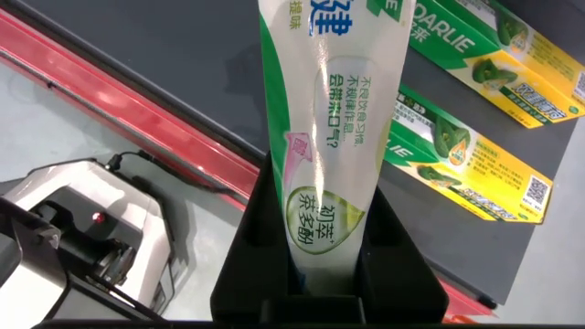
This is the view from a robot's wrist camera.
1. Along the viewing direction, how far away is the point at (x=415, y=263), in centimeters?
7.2 cm
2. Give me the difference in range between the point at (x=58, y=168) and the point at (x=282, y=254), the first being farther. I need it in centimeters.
77.4 cm
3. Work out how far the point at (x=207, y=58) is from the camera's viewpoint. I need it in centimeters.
21.1 cm
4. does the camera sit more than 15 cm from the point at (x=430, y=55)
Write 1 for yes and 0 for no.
1
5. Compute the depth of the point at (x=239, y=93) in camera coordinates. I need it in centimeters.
21.2 cm
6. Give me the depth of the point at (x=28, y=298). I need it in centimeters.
28.2 cm
